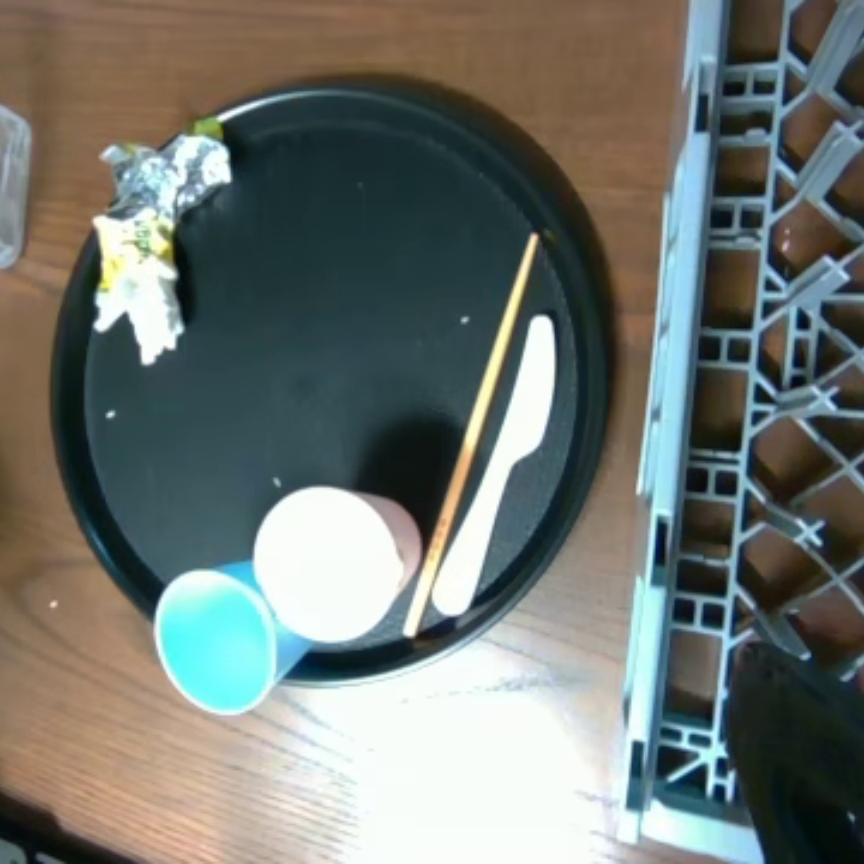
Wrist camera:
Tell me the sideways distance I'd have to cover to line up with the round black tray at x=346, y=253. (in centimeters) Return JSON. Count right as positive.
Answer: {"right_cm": 0.7}
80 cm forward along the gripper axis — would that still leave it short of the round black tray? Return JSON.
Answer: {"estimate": false}
